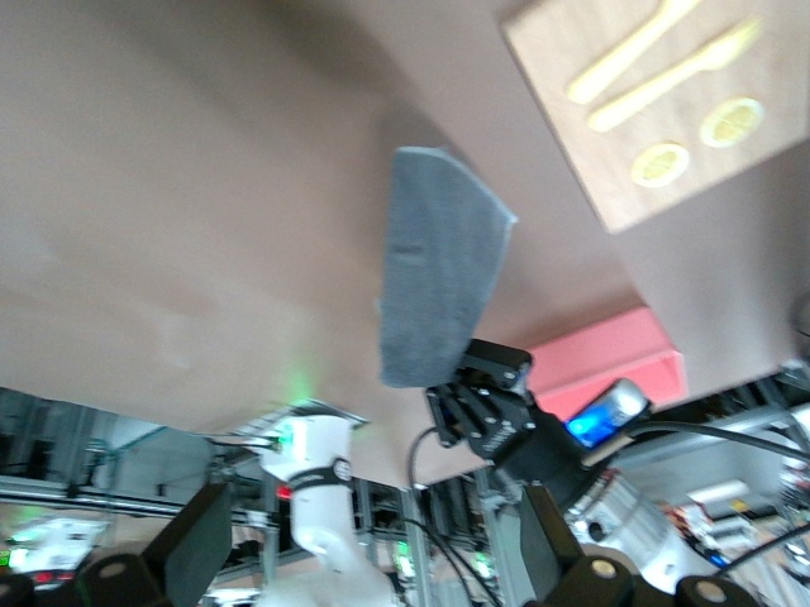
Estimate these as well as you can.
<question>What's the planar correction from the current tool axis to the hanging grey cloth at [437, 272]? Roughly is fine. Use a full sentence.</question>
<answer>In its own frame, the gripper should go toward the hanging grey cloth at [437, 272] by 3 cm to the right and 7 cm up.</answer>
